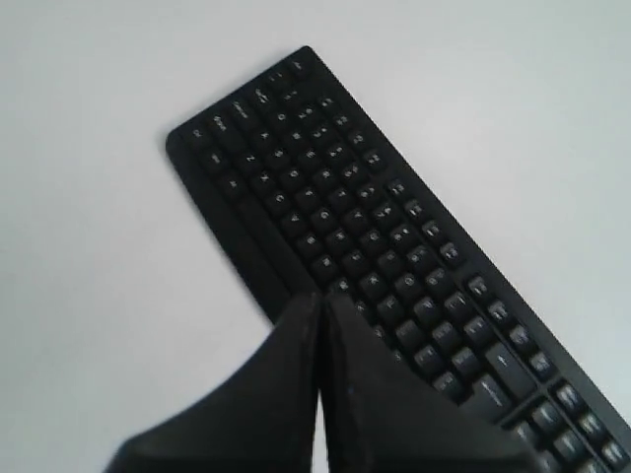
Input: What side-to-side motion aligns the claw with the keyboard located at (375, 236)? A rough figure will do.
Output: Right: 4cm
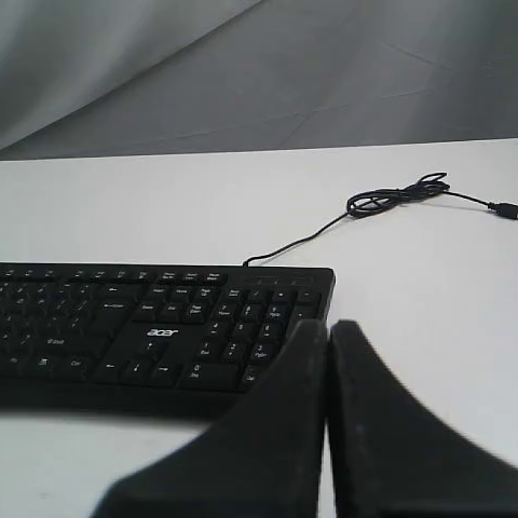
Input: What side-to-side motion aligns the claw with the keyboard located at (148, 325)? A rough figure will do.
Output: Left: 12cm
